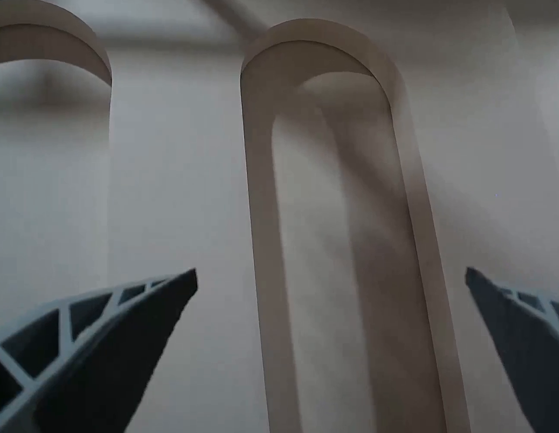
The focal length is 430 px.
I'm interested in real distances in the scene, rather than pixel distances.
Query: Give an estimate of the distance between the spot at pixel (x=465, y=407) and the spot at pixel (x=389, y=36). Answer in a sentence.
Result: The real-world distance between the spot at pixel (x=465, y=407) and the spot at pixel (x=389, y=36) is approximately 5.6 ft.
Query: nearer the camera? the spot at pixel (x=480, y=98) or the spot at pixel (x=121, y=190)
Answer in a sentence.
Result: Out of the spot at pixel (x=480, y=98) and the spot at pixel (x=121, y=190), closest to the camera is the spot at pixel (x=121, y=190).
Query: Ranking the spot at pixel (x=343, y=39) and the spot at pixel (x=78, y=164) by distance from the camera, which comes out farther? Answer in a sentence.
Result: Of the spot at pixel (x=343, y=39) and the spot at pixel (x=78, y=164), the one with the larger depth is the spot at pixel (x=343, y=39).
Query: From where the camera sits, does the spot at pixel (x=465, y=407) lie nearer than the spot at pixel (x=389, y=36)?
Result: Yes.
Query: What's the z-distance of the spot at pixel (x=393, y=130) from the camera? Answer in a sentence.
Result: The distance from the camera to the spot at pixel (x=393, y=130) is 6.8 ft.
